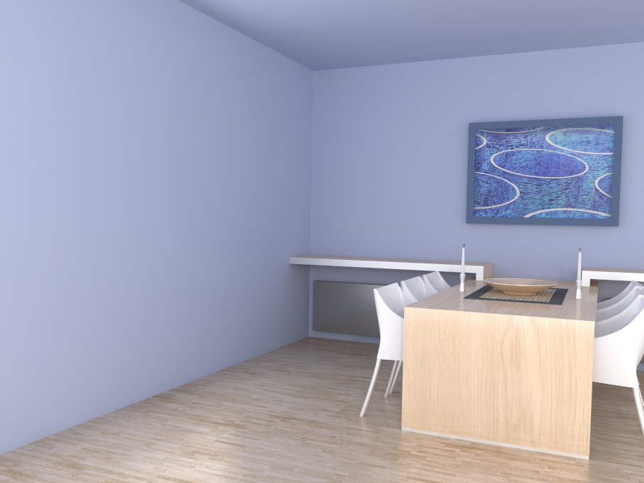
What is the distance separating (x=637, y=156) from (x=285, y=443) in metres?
3.78

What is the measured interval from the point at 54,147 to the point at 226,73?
6.04 feet

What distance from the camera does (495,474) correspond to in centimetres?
300

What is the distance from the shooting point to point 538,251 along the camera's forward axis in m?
5.50

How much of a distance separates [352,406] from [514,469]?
1.25 metres

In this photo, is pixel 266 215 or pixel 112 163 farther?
pixel 266 215

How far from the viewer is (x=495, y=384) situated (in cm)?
339

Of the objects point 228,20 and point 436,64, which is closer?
point 228,20

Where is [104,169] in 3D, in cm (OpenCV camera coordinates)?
(-130, -43, 375)

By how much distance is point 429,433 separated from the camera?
140 inches

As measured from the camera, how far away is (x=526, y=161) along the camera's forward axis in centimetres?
546

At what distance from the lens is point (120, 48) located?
3852 mm

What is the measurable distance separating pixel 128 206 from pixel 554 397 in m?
2.73

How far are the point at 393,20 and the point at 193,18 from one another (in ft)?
4.82

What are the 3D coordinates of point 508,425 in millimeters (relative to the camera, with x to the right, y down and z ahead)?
(1006, 990, 3368)

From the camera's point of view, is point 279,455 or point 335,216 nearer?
point 279,455

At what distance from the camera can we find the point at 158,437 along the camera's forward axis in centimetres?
343

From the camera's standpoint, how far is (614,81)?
5225mm

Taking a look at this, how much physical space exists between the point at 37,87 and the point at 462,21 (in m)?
3.01

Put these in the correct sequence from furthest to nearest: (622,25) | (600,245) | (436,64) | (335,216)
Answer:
(335,216) → (436,64) → (600,245) → (622,25)

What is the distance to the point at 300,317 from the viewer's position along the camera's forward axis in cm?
626

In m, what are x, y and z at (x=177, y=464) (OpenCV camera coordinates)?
(-0.71, 1.09, 3.06)

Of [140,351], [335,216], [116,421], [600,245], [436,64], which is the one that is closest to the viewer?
[116,421]
